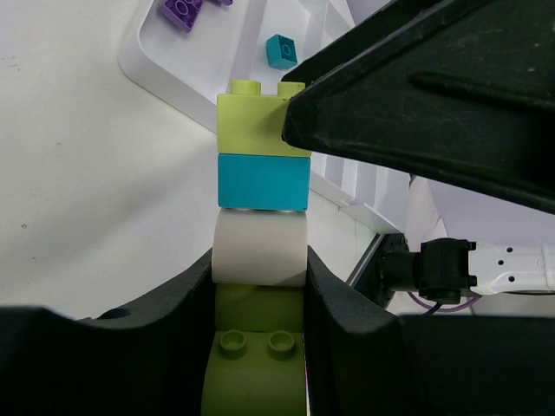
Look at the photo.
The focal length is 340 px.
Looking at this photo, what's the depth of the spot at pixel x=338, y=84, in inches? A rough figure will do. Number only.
3
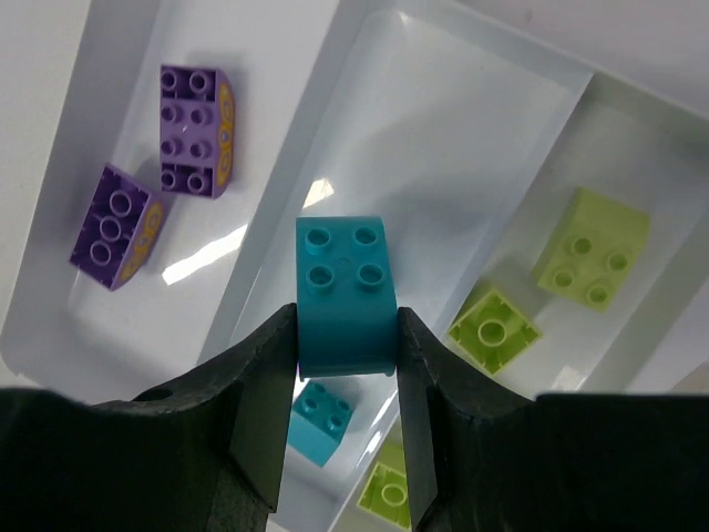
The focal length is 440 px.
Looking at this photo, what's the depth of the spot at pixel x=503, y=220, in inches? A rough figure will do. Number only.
8
